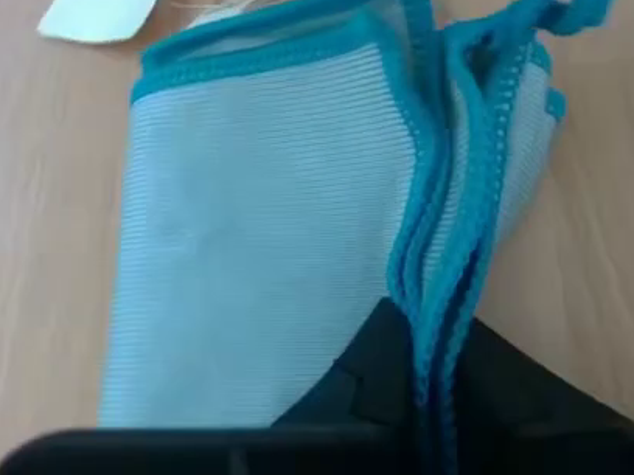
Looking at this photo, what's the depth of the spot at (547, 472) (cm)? I'd estimate 4.7 cm.
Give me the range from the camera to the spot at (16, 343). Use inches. About 5.0 in.
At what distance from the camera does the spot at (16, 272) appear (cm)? That's 13.1 cm.
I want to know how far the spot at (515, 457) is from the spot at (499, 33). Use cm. That's roughly 8.4 cm.
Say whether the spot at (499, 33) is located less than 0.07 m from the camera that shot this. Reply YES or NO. NO
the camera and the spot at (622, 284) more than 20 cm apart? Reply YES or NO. NO
